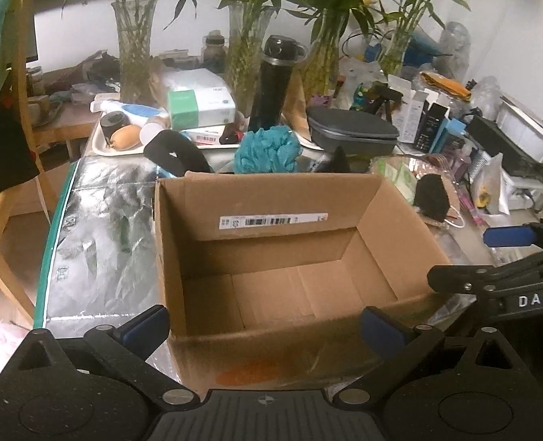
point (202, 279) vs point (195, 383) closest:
Point (195, 383)
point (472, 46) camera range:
1.04 meters
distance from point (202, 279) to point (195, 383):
0.18 meters
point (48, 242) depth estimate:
0.36 meters
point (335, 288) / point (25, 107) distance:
0.84 meters
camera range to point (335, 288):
0.40 meters
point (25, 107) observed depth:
0.53 meters
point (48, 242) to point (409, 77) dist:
1.10 meters
